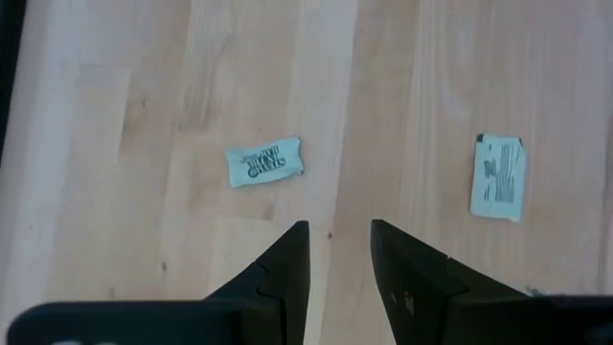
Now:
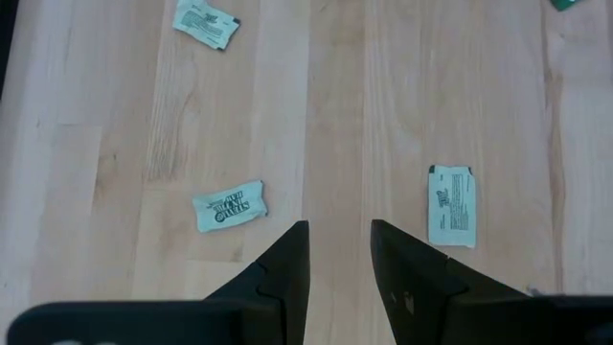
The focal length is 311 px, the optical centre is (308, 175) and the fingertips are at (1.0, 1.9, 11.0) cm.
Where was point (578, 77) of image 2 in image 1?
out of view
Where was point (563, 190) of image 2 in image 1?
out of view
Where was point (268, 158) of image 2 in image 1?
[307, 114]
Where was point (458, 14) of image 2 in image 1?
out of view
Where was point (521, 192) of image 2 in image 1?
[573, 168]
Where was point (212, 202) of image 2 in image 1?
[245, 156]
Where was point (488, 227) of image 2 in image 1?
[535, 201]
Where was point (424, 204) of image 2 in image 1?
[469, 173]
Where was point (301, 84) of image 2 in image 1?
[347, 37]
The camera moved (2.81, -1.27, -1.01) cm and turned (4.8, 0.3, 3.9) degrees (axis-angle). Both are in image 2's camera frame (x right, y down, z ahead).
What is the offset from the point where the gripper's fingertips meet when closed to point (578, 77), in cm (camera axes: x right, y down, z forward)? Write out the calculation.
Match in image 1: out of view, so can't triangulate
Depth ~ 23.3 cm
Right of the camera ~ 20.5 cm
Down from the camera ~ -7.5 cm
From the fingertips = (right, down, depth) - fingertips = (20.5, -7.5, 23.3) - (1.0, 1.9, 11.0) = (19.5, -9.4, 12.3) cm
Between the fingers? no
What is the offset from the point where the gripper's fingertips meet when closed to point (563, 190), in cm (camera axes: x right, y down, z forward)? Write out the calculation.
Match in image 1: out of view, so can't triangulate
Depth ~ 22.4 cm
Right of the camera ~ 18.6 cm
Down from the camera ~ 1.0 cm
From the fingertips = (right, down, depth) - fingertips = (18.6, 1.0, 22.4) - (1.0, 1.9, 11.0) = (17.6, -0.9, 11.4) cm
Between the fingers? no
